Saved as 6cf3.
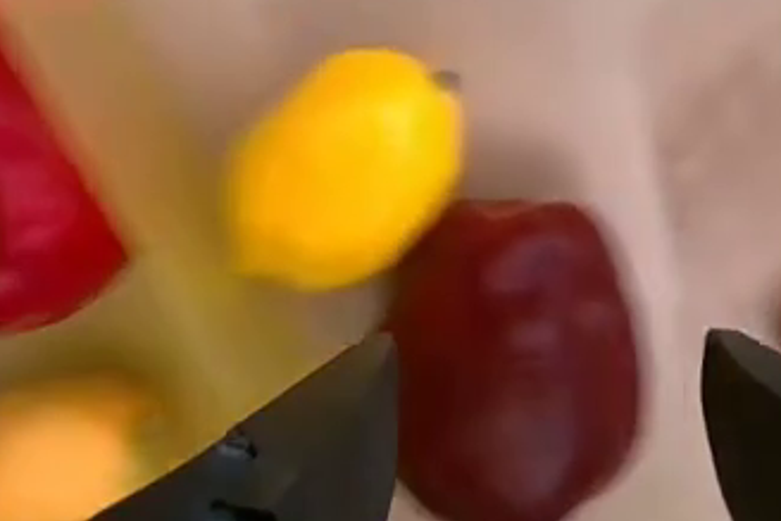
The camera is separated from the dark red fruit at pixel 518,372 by 19 cm.
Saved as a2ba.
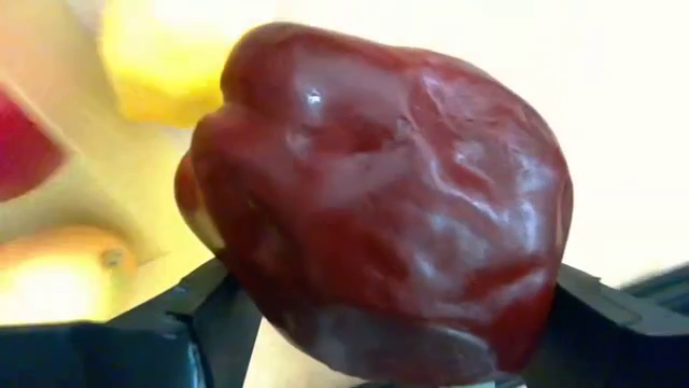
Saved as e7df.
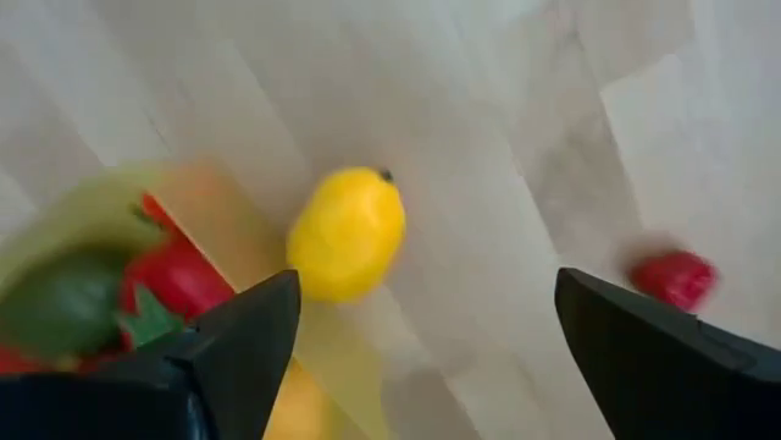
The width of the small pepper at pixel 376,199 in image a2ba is 8 cm.
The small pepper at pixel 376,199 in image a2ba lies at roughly 6 cm from the camera.
